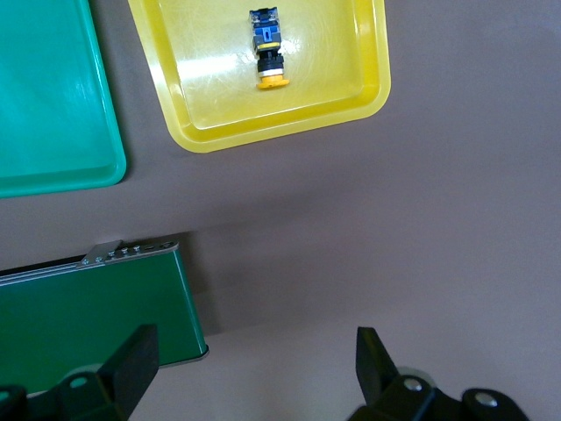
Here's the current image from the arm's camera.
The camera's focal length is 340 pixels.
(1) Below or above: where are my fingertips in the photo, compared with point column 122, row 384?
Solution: above
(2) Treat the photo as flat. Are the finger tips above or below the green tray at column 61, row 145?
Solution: below
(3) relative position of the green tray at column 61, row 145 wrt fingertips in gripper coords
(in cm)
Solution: left: 25.0 / up: 11.1 / forward: 25.3
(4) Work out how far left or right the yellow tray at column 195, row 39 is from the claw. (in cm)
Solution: left: 8.6
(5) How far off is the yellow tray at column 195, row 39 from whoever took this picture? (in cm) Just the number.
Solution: 38.3
